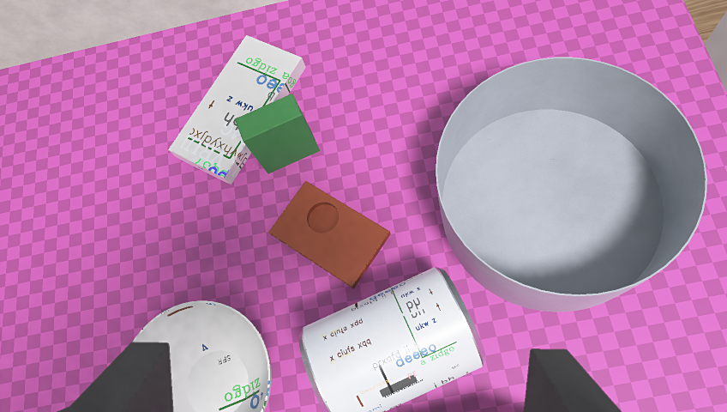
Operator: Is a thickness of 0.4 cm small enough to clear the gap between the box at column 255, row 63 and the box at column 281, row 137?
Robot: yes
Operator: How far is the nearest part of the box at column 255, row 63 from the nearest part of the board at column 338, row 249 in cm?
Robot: 5.9 cm
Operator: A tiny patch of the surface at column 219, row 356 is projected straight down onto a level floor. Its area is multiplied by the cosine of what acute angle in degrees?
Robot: 0 deg
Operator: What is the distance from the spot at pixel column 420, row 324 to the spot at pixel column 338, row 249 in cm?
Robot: 11.6 cm
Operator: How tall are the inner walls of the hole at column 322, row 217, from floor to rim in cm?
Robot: 0.6 cm
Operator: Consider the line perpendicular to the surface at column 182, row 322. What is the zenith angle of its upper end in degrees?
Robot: 60 deg
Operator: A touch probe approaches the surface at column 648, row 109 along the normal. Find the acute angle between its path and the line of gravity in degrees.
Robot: 88 deg
